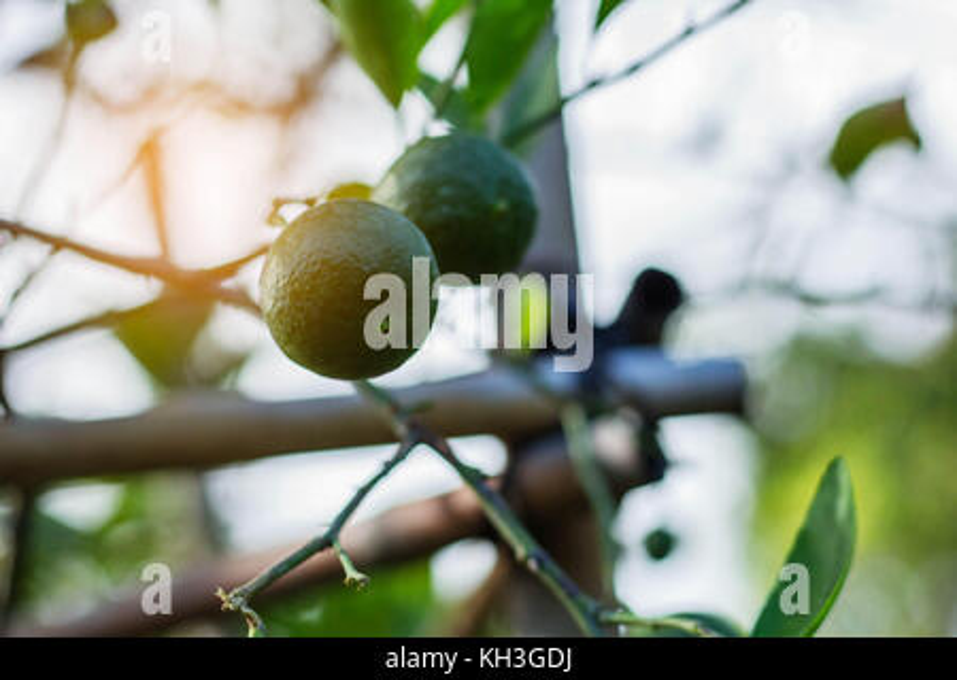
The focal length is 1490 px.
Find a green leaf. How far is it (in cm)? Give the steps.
Pixel: (815, 557)
Edge pixels: (785, 636), (845, 464)
Apparent size = √((845 - 785)² + (636 - 464)²) = 182 px
Real size ≈ 4.6 cm
Depth = focal length × real size / apparent size = 1490 × 4.6 / 182 = 37.7 cm
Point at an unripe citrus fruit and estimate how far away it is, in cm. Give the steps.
Pixel: (339, 285)
Edge pixels: (311, 368), (368, 202)
Apparent size = √((368 - 311)² + (368 - 202)²) = 176 px
Real size ≈ 4.2 cm
Depth = focal length × real size / apparent size = 1490 × 4.2 / 176 = 35.6 cm
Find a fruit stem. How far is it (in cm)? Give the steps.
Pixel: (496, 515)
Edge pixels: (362, 381), (602, 634)
Apparent size = √((602 - 362)² + (634 - 381)²) = 349 px
Real size ≈ 8.8 cm
Depth = focal length × real size / apparent size = 1490 × 8.8 / 349 = 37.6 cm
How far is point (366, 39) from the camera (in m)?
0.393
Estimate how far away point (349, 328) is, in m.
0.354
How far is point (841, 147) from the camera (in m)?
0.572
